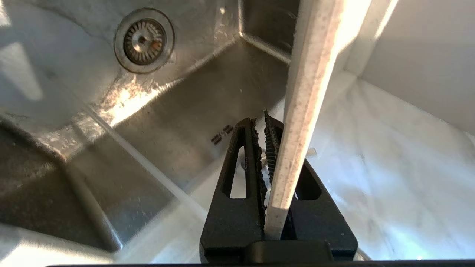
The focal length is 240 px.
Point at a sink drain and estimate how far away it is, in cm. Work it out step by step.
Pixel: (144, 40)
Edge pixels: (114, 40), (173, 40)
Size in pixels = 173 - 114 = 59 px
True size ≈ 10.9 cm
Distance from the camera = focal length * true size / size in pixels = 240 * 10.9 / 59 = 44.3 cm
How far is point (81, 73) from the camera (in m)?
0.369
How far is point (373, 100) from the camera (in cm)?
61.4
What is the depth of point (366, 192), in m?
0.482
